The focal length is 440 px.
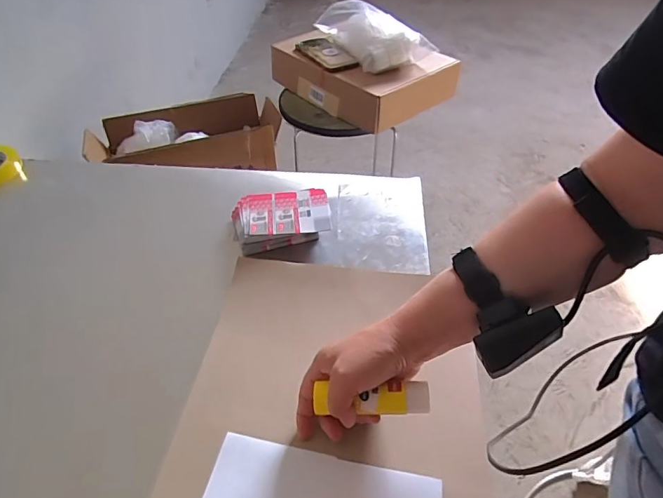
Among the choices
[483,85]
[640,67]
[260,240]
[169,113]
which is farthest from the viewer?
[483,85]

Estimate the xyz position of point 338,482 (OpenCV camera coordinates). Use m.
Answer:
(0.007, 0.210, 0.422)

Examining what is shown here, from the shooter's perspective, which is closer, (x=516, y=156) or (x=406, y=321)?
(x=406, y=321)

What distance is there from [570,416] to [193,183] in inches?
33.57

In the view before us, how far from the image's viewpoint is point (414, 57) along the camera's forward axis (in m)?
0.924

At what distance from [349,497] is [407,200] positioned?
43.8 centimetres

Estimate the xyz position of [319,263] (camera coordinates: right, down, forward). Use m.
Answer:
(-0.015, 0.017, 0.601)

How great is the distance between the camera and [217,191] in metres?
0.706

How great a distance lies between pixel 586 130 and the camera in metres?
1.634

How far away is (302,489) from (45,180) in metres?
0.619

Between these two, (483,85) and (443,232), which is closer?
(443,232)

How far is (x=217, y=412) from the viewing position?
0.466 m

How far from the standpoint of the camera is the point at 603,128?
1628mm

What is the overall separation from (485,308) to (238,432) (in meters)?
0.266

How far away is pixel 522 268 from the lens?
372mm

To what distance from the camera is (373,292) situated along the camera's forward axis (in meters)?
0.563

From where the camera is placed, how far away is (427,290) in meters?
0.402

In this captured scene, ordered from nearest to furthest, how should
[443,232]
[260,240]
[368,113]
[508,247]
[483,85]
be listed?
[508,247], [260,240], [368,113], [443,232], [483,85]

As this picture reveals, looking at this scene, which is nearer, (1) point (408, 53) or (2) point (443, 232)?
(1) point (408, 53)

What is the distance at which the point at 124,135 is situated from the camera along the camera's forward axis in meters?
1.052

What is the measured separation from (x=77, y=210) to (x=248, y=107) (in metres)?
0.538

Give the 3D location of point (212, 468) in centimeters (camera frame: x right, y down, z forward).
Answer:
(-10.9, 20.1, 43.0)

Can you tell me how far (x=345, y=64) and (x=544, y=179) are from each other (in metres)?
0.865
